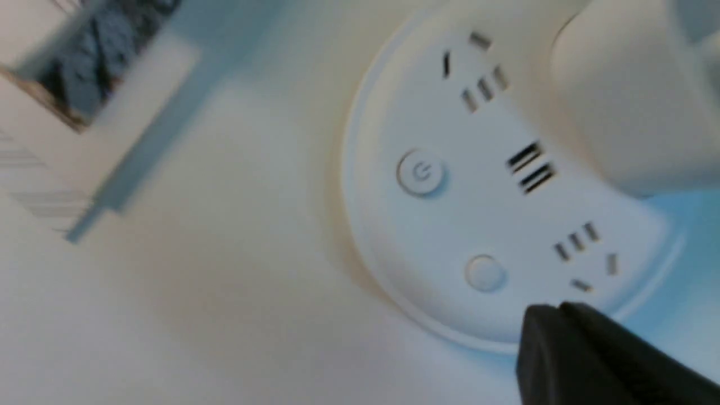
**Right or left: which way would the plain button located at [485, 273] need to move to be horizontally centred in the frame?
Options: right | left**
left

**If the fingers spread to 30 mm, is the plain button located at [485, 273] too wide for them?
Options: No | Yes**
No

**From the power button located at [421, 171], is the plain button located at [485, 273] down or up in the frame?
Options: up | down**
down

